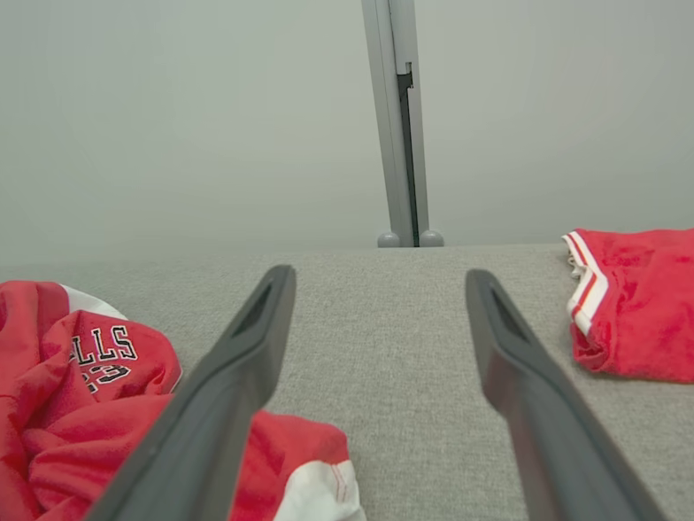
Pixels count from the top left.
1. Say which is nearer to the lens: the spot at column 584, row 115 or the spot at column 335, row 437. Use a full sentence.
Between the spot at column 584, row 115 and the spot at column 335, row 437, the one more in the foreground is the spot at column 335, row 437.
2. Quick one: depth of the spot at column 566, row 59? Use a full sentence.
The z-distance from the camera to the spot at column 566, row 59 is 53.7 cm.
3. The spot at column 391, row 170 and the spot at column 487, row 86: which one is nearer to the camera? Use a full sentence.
Of the spot at column 391, row 170 and the spot at column 487, row 86, the one in front from the camera's view is the spot at column 487, row 86.
